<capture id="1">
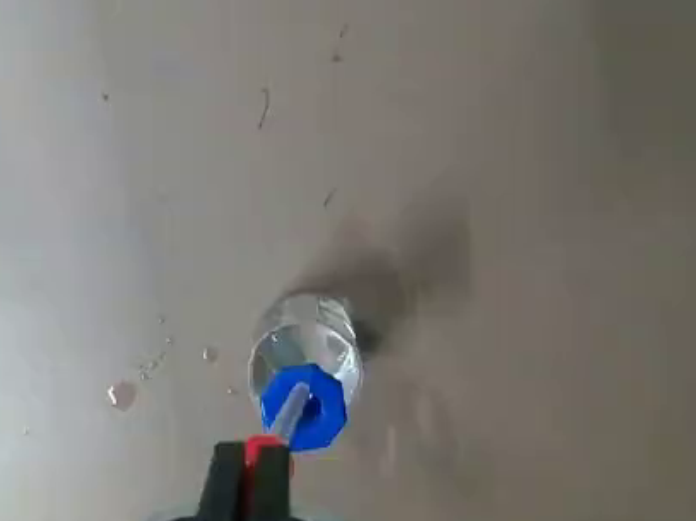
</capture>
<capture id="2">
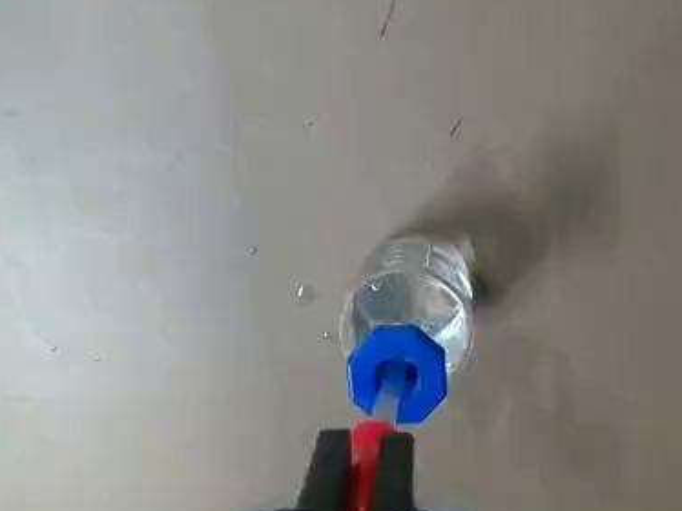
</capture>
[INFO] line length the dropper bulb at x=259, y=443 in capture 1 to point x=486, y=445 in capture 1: 277 millimetres
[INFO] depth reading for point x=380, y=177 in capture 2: 336 millimetres
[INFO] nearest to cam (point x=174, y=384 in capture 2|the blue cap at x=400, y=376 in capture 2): The blue cap at x=400, y=376 in capture 2
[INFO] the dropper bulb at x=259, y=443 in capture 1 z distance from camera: 146 millimetres
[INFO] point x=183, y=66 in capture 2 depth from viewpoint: 333 millimetres
